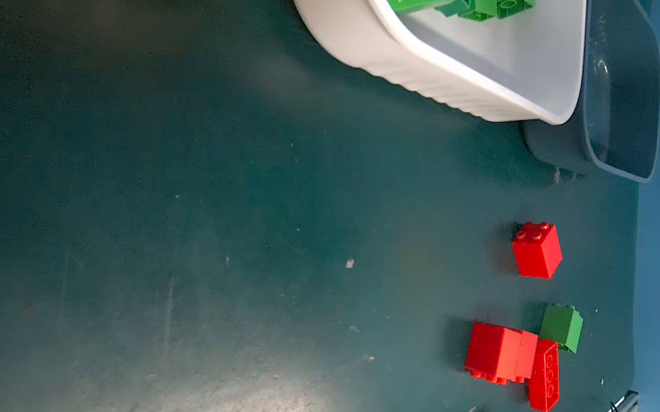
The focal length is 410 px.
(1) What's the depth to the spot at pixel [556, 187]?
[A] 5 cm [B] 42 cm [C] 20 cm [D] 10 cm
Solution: B
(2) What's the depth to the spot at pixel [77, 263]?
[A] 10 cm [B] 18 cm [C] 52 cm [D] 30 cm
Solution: B
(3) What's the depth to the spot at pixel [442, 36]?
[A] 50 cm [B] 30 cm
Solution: B
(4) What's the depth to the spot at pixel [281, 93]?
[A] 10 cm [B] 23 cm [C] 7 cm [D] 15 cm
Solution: B
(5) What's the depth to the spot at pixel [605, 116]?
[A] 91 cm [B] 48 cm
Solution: B
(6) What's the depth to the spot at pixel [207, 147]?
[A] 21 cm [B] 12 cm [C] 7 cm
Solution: A
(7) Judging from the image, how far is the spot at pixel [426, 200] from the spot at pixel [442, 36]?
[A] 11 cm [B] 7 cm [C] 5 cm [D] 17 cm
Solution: A
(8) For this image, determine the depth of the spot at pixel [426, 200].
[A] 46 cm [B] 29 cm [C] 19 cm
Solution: B
